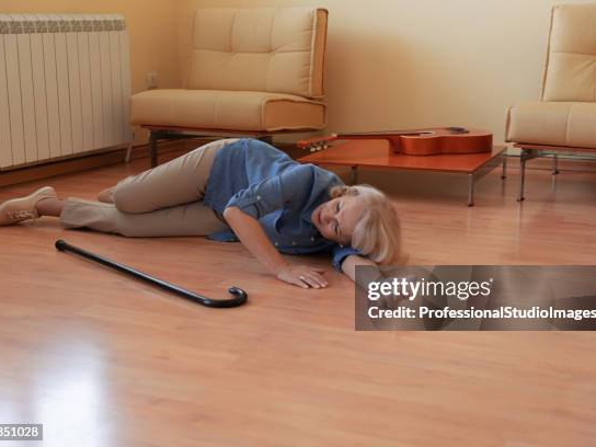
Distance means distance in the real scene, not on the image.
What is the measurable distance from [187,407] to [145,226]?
1446 millimetres

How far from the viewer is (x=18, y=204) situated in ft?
10.6

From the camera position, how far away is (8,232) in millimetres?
3134

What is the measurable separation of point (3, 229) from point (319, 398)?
6.24 feet

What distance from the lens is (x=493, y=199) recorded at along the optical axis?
381 centimetres

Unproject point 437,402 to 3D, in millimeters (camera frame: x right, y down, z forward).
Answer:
(285, 365, 1710)

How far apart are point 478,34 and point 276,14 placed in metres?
1.14

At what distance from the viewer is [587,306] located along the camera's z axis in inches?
94.7

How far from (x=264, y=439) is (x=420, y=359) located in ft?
1.76

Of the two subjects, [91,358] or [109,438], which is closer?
[109,438]

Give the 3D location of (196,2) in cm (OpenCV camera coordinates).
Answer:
(-65, -142, 538)

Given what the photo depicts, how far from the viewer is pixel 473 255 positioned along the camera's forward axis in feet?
9.31

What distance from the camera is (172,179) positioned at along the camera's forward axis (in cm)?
288

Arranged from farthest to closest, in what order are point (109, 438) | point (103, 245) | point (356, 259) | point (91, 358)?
point (103, 245) → point (356, 259) → point (91, 358) → point (109, 438)

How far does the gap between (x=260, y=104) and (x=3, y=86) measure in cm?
122

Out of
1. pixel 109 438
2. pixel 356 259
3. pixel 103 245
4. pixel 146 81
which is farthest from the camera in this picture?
pixel 146 81

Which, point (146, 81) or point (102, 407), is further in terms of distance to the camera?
point (146, 81)

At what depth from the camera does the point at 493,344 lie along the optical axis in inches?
80.7

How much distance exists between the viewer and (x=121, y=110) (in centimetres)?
470

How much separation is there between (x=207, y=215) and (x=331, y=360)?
4.00 feet

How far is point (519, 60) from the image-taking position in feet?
15.3

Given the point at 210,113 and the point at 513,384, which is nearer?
the point at 513,384

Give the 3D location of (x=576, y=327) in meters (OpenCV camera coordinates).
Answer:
(0.72, 0.27, 2.17)
